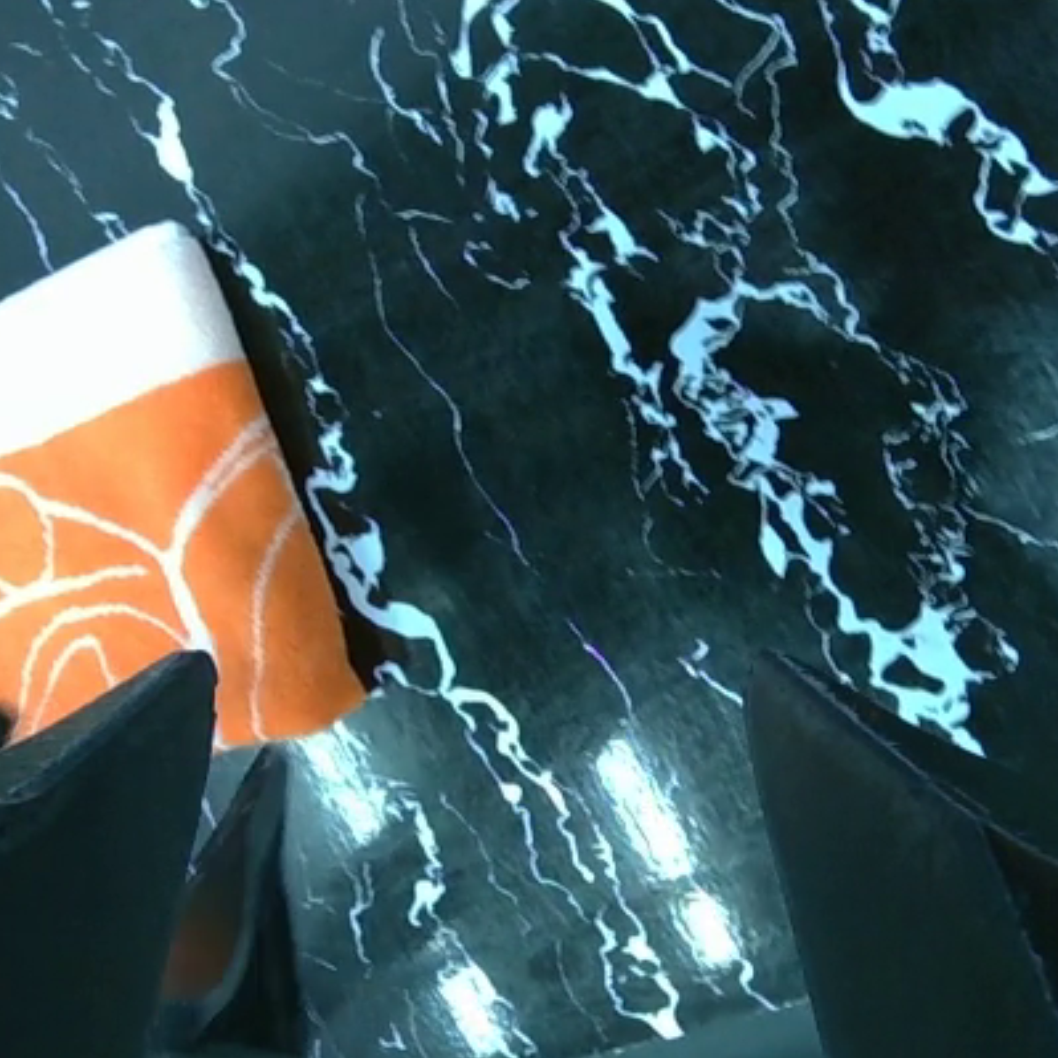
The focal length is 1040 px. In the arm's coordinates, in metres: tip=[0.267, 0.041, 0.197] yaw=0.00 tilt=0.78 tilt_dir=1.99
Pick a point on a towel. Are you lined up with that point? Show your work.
Towel: pixel (43, 505)
Spot straight below the gripper: (708, 509)
Offset right in the image ≈ -0.244 m
Offset up in the image ≈ -0.007 m
Image right, in the arm's axes = (cos(yaw), sin(yaw)) = (cos(0.00), sin(0.00)) = (1.000, 0.000)
Image up, in the arm's axes = (-sin(yaw), cos(yaw)) = (0.000, 1.000)
Move = offset right × image right + offset up × image up = -0.244 × (1.000, 0.000) + (-0.007) × (0.000, 1.000) = (-0.244, -0.007) m
New position = tip + move = (0.267, 0.041) + (-0.244, -0.007) = (0.023, 0.034) m
Length of the move = √((-0.244)² + (-0.007)²) = 0.244 m
Lined up (within 0.02 m)? 0.244 ≥ 0.02, so no
